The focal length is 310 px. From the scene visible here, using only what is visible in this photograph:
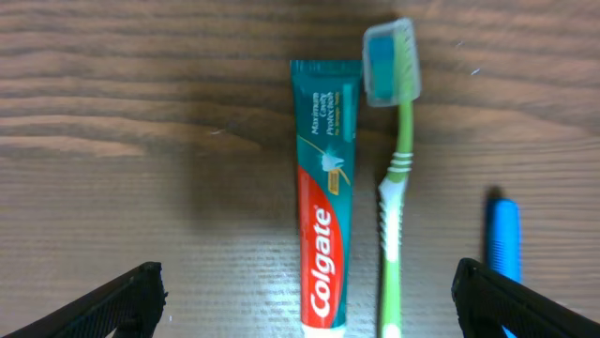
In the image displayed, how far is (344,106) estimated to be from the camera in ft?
0.465

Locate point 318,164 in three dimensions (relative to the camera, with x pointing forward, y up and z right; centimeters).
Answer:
(13.8, 0.2, 0.7)

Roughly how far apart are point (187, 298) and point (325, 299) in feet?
0.245

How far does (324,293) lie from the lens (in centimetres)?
13.5

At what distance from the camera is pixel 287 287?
0.156m

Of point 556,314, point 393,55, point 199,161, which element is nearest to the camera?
point 556,314

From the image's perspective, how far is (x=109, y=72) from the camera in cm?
15.7

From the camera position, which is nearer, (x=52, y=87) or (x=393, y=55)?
(x=393, y=55)

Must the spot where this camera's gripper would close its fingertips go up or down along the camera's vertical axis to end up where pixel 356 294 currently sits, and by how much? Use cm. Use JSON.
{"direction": "down", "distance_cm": 3.0}

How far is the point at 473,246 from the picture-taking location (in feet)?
0.501

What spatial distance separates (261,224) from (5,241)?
138 millimetres

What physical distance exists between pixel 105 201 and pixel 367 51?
15.2cm

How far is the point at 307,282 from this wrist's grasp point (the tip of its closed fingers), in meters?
0.044

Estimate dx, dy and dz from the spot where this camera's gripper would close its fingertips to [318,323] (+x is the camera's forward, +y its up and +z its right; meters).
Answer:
(0.040, -0.035, 0.008)

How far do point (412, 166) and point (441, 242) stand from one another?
0.041 m

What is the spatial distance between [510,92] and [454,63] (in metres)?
0.031

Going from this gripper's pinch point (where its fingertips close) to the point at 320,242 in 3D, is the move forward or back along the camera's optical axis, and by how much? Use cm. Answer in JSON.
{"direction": "forward", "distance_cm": 4.0}

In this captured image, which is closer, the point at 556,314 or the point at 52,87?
the point at 556,314

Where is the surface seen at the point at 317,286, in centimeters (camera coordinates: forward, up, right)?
(13.5, -5.2, 0.7)

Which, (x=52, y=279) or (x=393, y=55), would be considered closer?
(x=393, y=55)

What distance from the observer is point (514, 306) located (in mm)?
65

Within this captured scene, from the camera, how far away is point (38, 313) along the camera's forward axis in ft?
0.529

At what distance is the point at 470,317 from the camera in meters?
0.080

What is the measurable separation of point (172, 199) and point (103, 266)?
52mm

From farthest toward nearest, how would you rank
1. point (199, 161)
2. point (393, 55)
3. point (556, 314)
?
point (199, 161), point (393, 55), point (556, 314)

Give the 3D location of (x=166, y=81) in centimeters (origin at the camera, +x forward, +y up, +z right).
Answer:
(15.6, 4.5, -7.0)

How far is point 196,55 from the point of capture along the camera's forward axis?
0.508 ft
